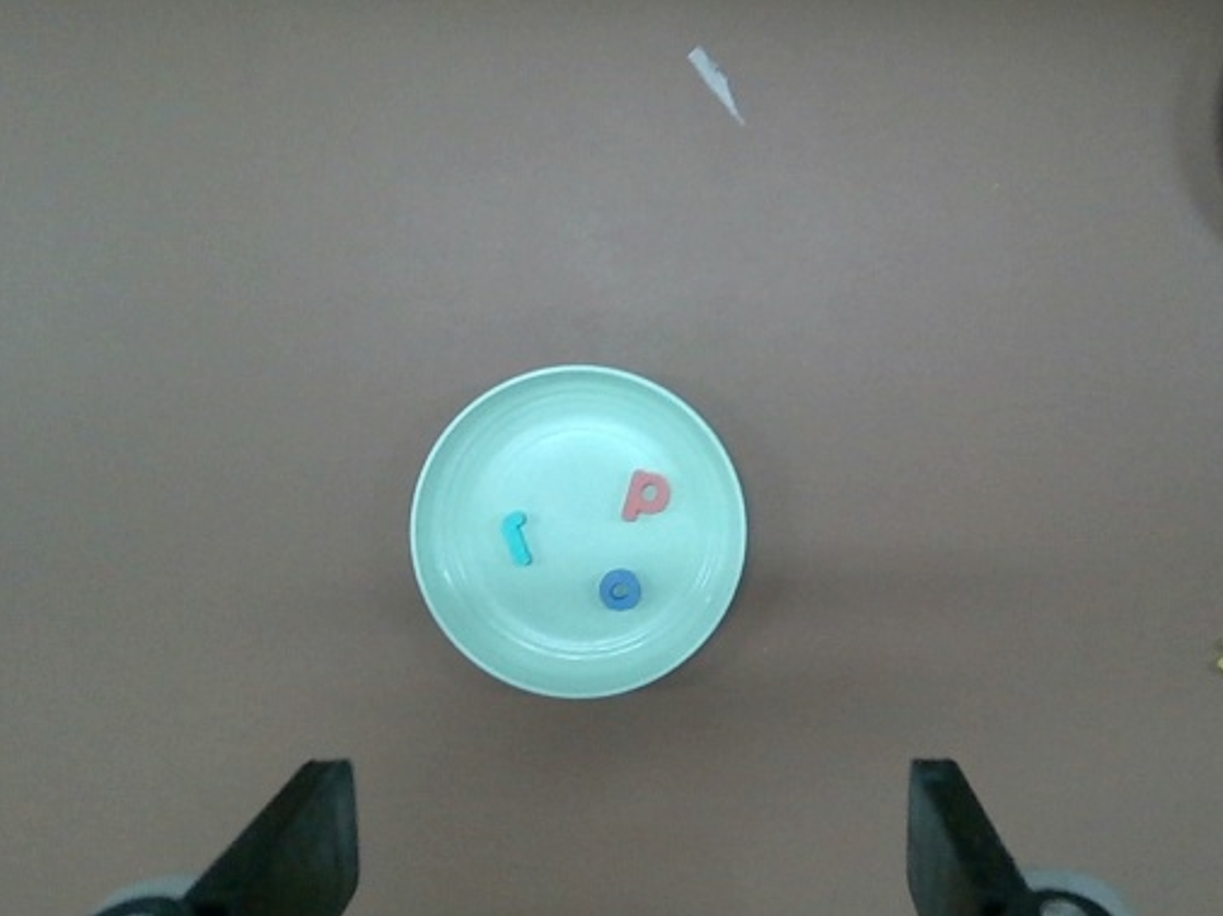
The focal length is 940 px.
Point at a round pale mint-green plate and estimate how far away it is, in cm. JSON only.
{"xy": [554, 441], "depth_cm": 57.0}
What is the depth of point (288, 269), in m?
0.564
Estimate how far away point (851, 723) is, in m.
0.587
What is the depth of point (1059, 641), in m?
0.590
